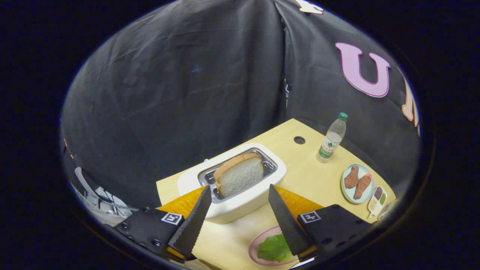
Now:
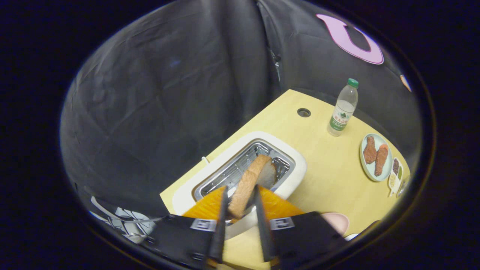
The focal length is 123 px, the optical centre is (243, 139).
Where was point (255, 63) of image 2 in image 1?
[269, 89]
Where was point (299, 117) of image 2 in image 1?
[294, 143]
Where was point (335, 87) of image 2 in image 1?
[331, 120]
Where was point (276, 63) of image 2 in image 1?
[287, 93]
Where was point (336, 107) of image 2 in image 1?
[325, 137]
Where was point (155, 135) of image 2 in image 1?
[166, 132]
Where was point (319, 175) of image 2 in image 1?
[300, 191]
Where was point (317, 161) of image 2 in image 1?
[301, 179]
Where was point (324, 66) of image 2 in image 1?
[328, 101]
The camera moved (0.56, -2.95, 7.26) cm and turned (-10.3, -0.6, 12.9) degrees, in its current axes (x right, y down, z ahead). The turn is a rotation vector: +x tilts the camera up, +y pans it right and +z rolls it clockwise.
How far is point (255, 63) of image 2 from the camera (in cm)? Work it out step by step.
Match in image 1: (269, 89)
Lens distortion: too large to triangulate
Estimated depth ~ 47.0 cm
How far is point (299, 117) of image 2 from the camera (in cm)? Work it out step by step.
Match in image 1: (294, 143)
Lens distortion: too large to triangulate
Estimated depth ~ 41.5 cm
